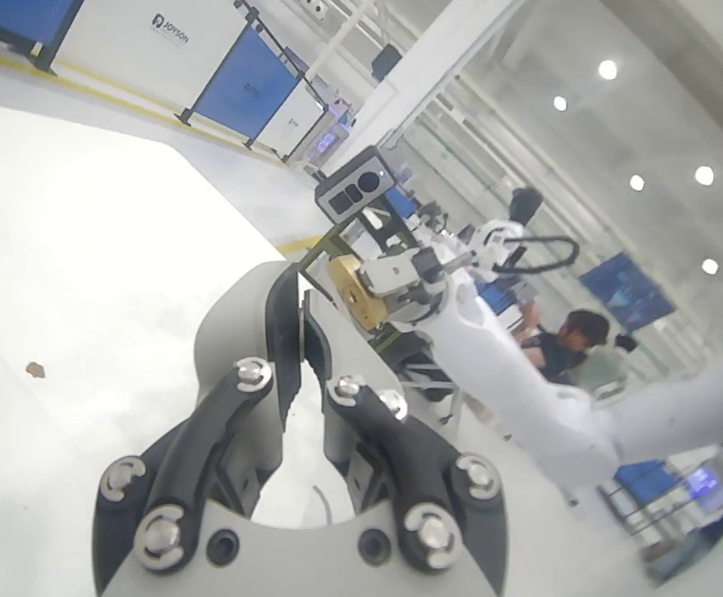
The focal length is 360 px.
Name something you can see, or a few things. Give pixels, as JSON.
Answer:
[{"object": "padlock", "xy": [353, 287]}]

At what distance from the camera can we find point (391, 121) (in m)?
3.620

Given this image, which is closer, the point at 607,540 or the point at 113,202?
the point at 113,202

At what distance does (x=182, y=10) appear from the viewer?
2309mm

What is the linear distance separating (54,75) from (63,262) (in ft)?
8.325

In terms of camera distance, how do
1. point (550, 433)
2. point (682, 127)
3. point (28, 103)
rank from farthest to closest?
point (682, 127) > point (28, 103) > point (550, 433)

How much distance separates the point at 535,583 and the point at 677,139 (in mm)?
4208

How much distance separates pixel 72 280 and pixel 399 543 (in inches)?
14.32

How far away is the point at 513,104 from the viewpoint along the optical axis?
15.432 feet

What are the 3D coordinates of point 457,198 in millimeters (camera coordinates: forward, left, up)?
(5627, -1452, 1518)

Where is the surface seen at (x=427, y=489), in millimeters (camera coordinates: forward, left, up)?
(70, -13, -36)

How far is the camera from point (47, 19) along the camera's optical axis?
160.9 cm

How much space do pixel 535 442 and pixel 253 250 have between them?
540 mm

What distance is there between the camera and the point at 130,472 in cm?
6.7

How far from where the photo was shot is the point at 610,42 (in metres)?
3.488

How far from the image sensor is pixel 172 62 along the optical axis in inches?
101.97

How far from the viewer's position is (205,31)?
2.624 meters
